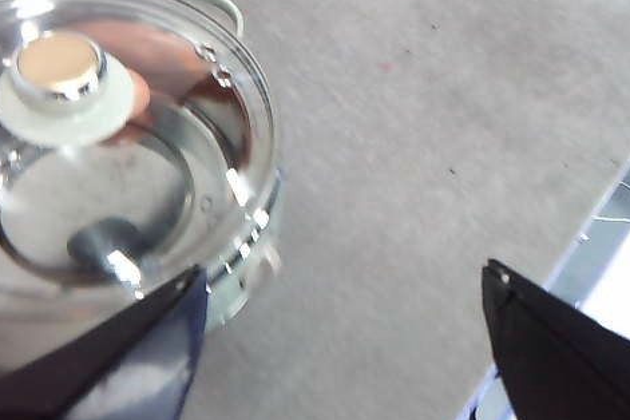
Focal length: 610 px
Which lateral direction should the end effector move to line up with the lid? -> Left
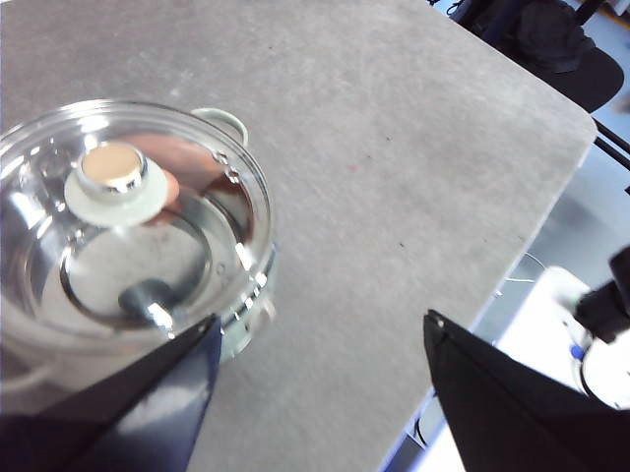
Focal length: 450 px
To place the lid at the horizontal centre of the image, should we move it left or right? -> Right
